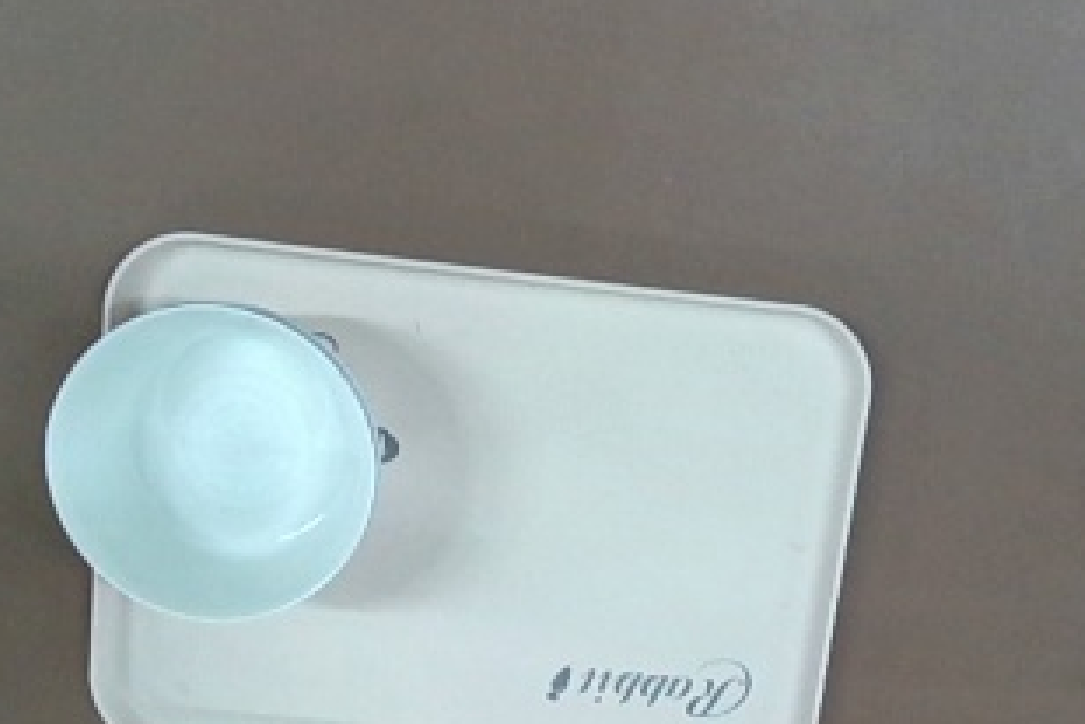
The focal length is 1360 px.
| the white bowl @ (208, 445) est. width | 0.12 m |
